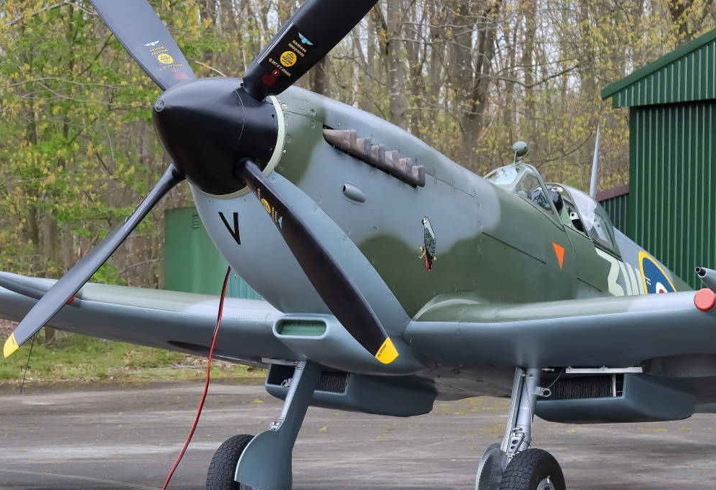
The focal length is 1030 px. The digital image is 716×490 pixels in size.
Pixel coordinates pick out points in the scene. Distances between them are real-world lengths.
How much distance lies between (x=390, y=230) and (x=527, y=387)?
1.49 m

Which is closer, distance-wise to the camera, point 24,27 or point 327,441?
point 327,441

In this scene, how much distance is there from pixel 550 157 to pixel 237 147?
31.5 meters

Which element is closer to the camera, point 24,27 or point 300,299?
point 300,299

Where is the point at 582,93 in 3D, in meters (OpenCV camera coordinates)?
(8.33, -5.61, 37.78)

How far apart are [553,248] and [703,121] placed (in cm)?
1256

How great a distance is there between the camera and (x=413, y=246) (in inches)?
267

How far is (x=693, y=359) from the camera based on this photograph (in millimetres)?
6895

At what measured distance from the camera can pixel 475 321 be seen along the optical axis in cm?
663

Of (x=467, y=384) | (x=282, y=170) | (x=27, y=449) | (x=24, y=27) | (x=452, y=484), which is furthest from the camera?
(x=24, y=27)

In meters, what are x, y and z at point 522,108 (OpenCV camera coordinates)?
(6.15, -5.08, 38.12)

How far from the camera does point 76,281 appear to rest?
621cm

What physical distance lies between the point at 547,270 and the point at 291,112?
290cm

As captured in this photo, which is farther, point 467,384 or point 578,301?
point 467,384

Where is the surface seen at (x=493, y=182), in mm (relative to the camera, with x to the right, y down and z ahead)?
(1106, -509, 8326)

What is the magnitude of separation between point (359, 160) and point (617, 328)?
6.25 feet

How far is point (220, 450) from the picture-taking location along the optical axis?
7340 mm

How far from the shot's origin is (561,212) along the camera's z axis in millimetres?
8743

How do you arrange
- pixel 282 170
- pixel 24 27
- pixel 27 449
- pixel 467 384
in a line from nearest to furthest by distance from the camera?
pixel 282 170, pixel 467 384, pixel 27 449, pixel 24 27

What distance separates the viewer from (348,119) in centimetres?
649

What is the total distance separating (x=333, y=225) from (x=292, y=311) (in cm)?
75

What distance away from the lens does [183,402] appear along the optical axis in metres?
16.8

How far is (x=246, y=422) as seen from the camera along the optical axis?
14167 mm
